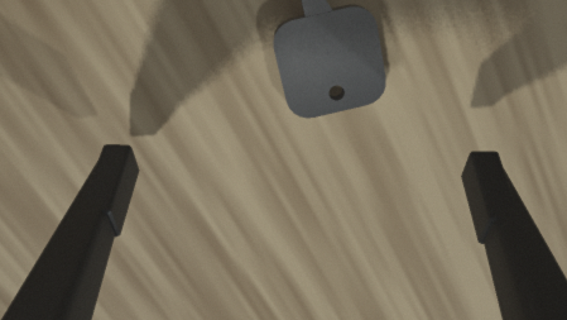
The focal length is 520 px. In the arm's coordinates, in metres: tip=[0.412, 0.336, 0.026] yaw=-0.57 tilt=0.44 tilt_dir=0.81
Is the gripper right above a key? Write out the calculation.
Key: pixel (322, 30)
Going straight down, the gripper lands at: (295, 137)
Gap right in the image ≈ 0.006 m
Gap up in the image ≈ 0.029 m
Image right, in the arm's axes = (cos(yaw), sin(yaw)) = (cos(-0.57), sin(-0.57)) = (0.842, -0.540)
Image up, in the arm's axes = (-sin(yaw), cos(yaw)) = (0.540, 0.842)
Move = gap right · image right + gap up · image up = 0.006 · (0.842, -0.540) + 0.029 · (0.540, 0.842) = (0.021, 0.021) m
New position = tip + move = (0.412, 0.336) + (0.021, 0.021) = (0.433, 0.357) m
Distance to move = √(0.021² + 0.021²) = 0.030 m
Lined up (within 0.02 m)? 0.030 ≥ 0.02, so no
